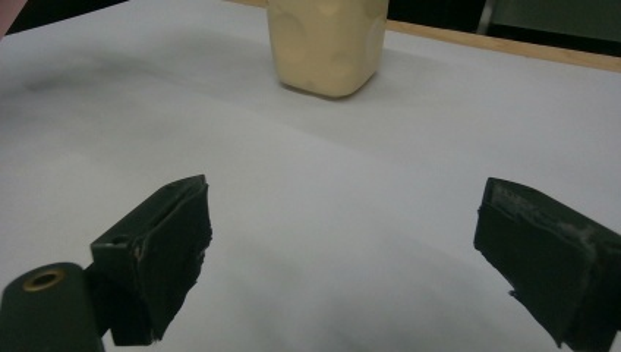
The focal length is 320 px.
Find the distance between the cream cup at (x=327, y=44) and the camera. 23.9 cm
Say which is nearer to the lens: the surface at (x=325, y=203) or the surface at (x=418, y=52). the surface at (x=325, y=203)
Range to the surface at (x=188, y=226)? 7.7 cm
